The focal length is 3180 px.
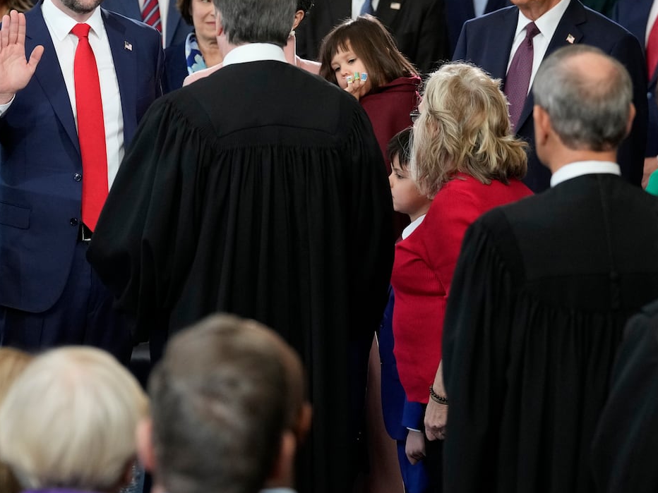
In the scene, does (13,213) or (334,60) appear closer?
(13,213)

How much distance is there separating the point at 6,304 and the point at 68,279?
0.22 m

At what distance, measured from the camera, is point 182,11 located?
12.1m

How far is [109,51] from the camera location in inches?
377

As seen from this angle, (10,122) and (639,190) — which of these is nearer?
(639,190)

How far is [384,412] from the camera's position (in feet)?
32.0

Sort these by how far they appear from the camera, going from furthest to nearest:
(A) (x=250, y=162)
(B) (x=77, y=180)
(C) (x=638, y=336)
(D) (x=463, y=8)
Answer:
(D) (x=463, y=8), (B) (x=77, y=180), (A) (x=250, y=162), (C) (x=638, y=336)

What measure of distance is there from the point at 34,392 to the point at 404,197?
4.74 metres

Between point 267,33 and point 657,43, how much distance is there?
653cm

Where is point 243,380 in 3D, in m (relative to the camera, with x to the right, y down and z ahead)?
(-0.11, 0.18, 4.25)

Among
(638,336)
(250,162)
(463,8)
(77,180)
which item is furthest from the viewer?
(463,8)

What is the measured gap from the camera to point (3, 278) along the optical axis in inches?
367

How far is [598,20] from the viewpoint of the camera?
1089 centimetres

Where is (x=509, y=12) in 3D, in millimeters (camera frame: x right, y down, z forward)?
(646, -839, 11381)

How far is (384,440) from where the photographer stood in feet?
33.1

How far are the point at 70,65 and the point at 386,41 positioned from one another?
178cm

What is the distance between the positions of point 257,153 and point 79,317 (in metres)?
1.63

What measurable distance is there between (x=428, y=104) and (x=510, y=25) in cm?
301

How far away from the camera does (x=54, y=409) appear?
4.61 meters

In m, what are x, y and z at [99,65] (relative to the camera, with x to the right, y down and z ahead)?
(-0.69, -0.55, 9.53)

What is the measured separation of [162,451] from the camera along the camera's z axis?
4.26 m

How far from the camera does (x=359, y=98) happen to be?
1085 cm

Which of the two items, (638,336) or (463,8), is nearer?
(638,336)
